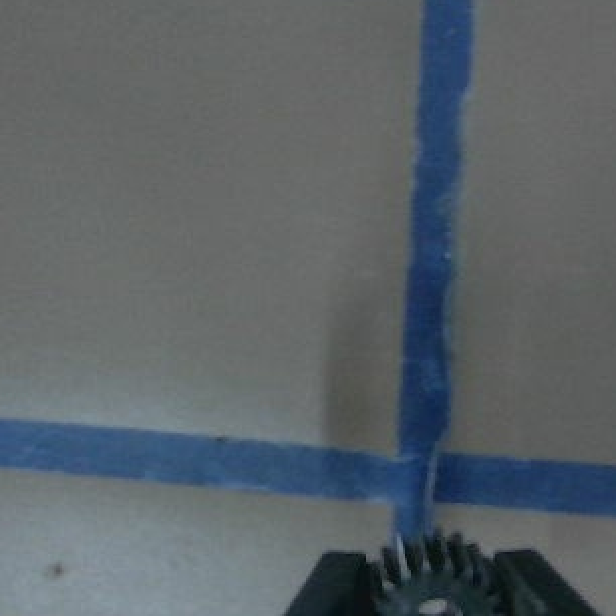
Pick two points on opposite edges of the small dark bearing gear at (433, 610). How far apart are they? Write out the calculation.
True size ~ 1.8 cm
Edge pixels: (377, 610), (502, 610)
Size in the image = 502 - 377 = 125 px
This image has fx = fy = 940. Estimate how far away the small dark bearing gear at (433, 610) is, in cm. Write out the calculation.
Depth = focal length * true size / size in the image = 940 * 1.8 / 125 = 13.5 cm
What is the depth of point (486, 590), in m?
0.140
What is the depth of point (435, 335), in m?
0.185
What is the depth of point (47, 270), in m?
0.190
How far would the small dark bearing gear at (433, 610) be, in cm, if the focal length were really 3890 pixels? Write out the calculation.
Depth = focal length * true size / size in the image = 3890 * 1.8 / 125 = 56.0 cm
